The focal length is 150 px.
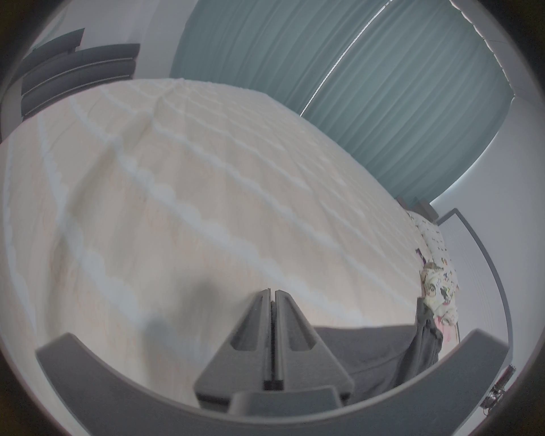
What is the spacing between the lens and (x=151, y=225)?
91 mm

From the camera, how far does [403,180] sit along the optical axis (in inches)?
47.17

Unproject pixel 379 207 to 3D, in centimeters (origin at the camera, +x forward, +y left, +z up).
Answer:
(48.2, -41.0, 4.3)

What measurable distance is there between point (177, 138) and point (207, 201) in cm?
11.4

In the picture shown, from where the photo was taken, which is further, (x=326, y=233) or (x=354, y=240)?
(x=354, y=240)

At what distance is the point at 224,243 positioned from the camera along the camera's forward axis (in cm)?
11.4

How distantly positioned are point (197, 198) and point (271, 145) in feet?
0.68

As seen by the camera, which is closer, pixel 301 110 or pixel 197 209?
pixel 197 209

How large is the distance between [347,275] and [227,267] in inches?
5.70

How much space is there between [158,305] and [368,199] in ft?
1.79

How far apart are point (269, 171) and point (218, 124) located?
0.455 feet

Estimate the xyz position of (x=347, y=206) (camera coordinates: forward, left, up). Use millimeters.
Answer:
(288, -158, 25)

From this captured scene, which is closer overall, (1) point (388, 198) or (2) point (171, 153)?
(2) point (171, 153)

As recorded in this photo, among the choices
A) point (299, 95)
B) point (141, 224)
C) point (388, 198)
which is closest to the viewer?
point (141, 224)

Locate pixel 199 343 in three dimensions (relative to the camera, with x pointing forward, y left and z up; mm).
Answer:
(67, 43, -75)

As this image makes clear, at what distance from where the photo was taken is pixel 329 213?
230 mm

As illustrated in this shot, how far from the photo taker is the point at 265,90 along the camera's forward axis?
1078 mm

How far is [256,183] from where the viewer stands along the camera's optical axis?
0.18 m

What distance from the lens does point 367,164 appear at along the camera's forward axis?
1.24 m

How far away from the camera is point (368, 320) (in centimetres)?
13.8

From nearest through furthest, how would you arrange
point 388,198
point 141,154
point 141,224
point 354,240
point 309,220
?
point 141,224 < point 141,154 < point 309,220 < point 354,240 < point 388,198

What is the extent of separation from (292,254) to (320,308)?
0.06 m

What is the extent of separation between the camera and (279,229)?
15.4 cm
